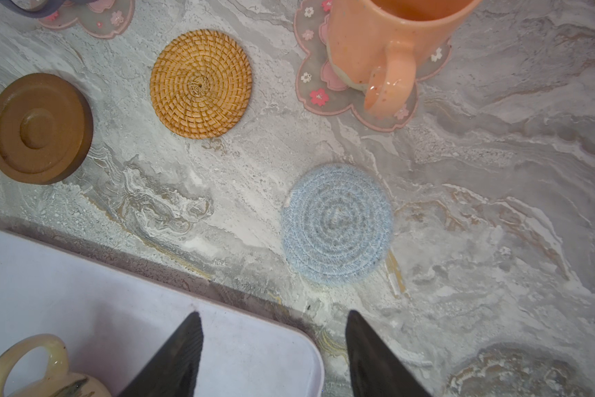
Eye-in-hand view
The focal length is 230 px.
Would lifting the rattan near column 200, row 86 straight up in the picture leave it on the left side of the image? yes
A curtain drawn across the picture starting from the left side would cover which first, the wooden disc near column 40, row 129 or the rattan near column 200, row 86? the wooden disc
